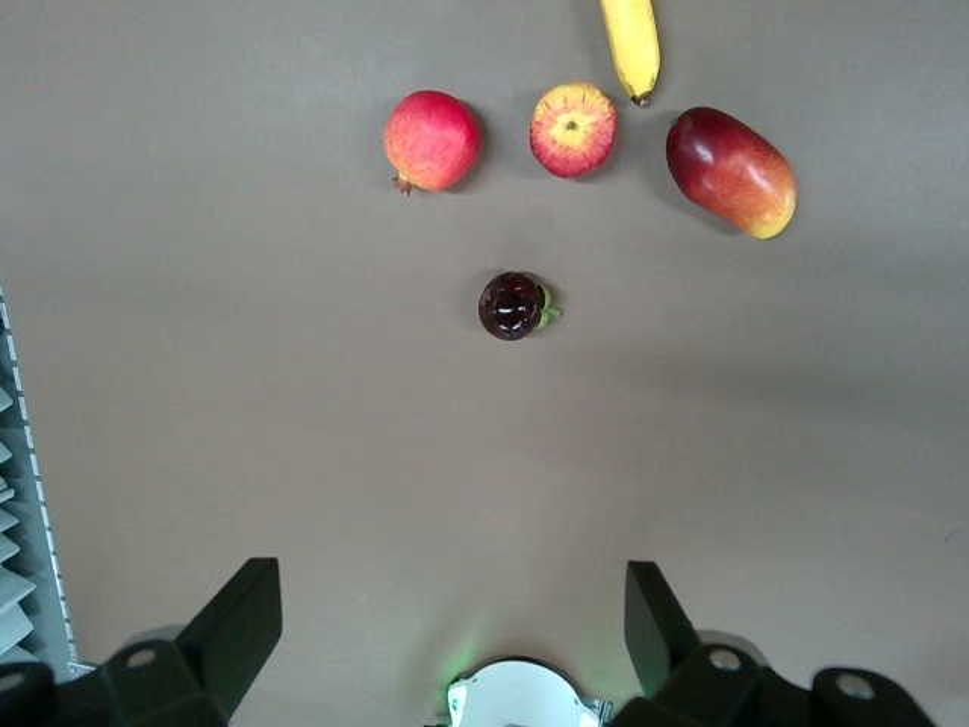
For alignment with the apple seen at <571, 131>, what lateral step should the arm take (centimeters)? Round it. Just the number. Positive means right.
7
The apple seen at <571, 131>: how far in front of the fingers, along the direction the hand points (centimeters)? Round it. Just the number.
31
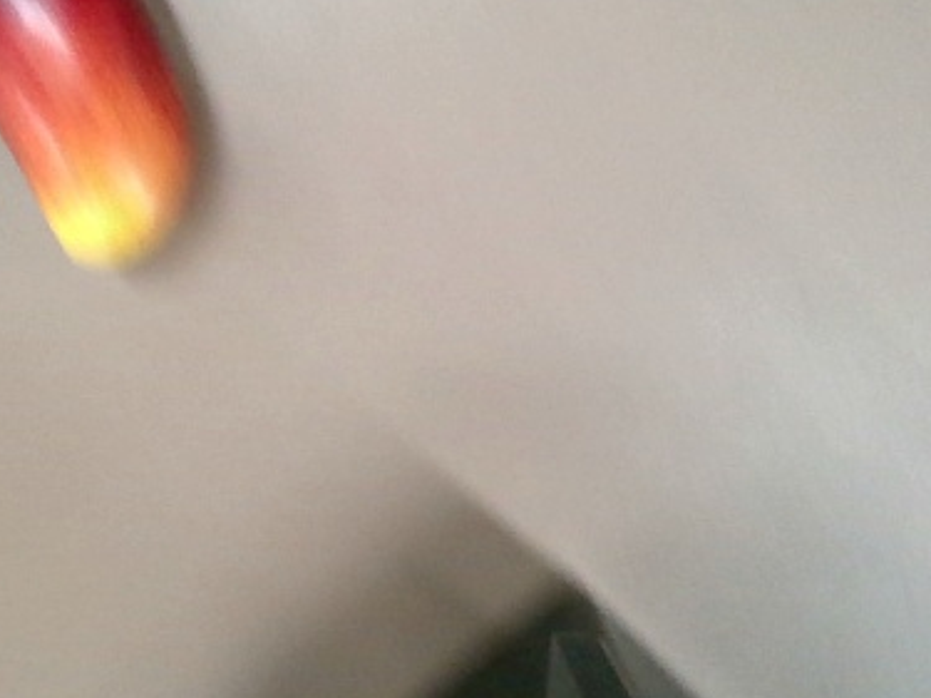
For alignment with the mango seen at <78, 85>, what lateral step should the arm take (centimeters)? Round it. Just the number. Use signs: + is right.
-7
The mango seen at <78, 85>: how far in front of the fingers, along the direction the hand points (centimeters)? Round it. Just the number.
16
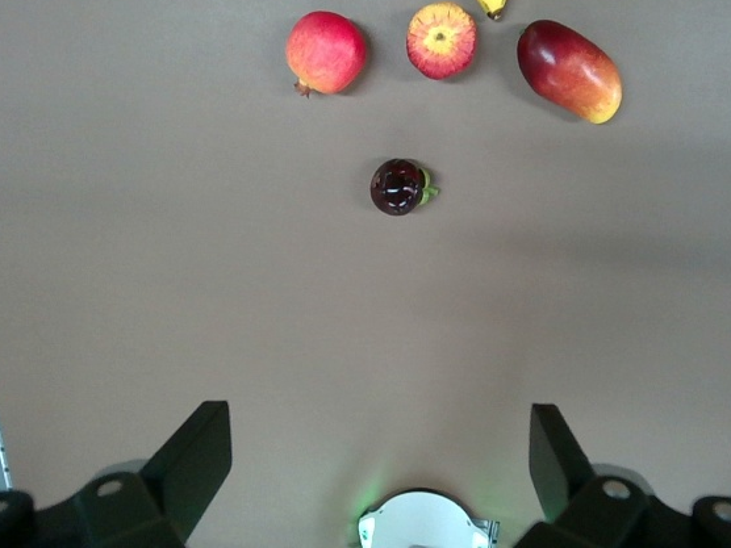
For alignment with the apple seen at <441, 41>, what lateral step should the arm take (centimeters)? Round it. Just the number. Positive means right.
4
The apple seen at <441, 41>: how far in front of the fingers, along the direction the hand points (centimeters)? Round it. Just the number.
34
